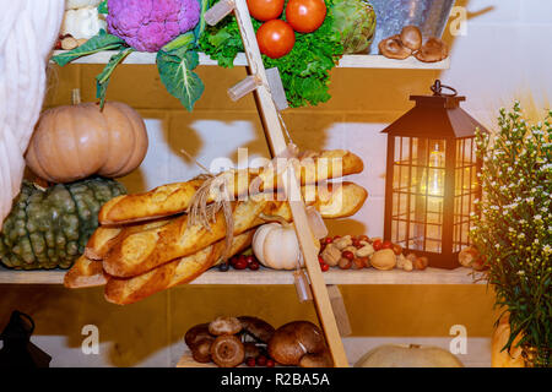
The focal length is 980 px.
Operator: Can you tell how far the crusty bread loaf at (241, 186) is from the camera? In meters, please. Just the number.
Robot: 1.76
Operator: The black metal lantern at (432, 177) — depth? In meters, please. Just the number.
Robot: 1.81
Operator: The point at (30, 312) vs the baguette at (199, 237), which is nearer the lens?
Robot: baguette at (199, 237)
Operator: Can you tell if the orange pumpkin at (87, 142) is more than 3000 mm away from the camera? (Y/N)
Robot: N.
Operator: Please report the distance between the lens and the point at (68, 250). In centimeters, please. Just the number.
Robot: 180
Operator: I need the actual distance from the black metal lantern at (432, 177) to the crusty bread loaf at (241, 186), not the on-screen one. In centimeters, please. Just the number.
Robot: 35
